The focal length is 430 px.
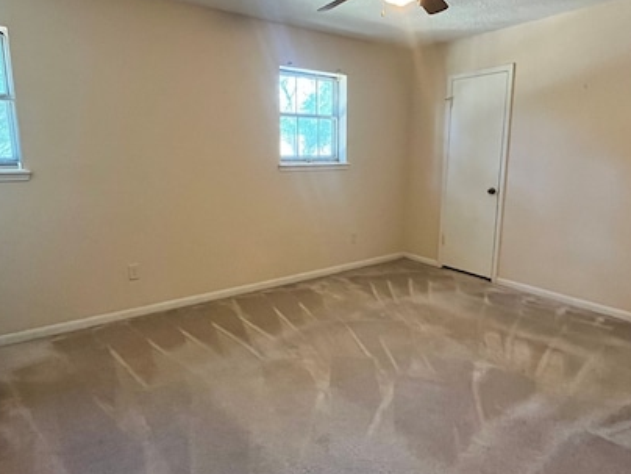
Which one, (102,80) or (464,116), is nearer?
(102,80)

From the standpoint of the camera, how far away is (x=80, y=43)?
2905 millimetres

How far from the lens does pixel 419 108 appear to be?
15.6 feet

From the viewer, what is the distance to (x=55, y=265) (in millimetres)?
3075

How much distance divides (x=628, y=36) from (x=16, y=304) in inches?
186

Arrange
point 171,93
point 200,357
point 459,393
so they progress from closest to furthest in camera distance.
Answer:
point 459,393
point 200,357
point 171,93

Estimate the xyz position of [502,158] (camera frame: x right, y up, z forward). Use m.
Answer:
(1.79, 0.75, 3.98)

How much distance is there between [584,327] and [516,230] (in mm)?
1091

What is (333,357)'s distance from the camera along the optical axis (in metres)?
2.77

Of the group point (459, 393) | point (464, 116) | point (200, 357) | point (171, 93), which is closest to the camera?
point (459, 393)

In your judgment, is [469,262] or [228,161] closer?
[228,161]

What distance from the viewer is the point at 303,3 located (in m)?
3.23

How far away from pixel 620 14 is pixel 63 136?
13.5 feet

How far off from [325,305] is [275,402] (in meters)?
1.40

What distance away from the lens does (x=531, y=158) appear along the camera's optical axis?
3.75m

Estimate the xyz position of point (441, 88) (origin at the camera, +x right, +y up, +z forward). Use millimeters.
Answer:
(1364, 1606, 4494)

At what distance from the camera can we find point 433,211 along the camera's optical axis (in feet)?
15.6

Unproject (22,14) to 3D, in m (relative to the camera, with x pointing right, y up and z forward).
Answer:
(-1.84, 1.40, 2.70)

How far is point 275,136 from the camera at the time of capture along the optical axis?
3.89m

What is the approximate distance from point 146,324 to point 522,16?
3.90 metres

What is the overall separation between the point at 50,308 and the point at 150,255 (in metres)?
0.75

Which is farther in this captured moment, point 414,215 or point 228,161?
point 414,215

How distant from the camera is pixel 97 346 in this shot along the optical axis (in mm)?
2937
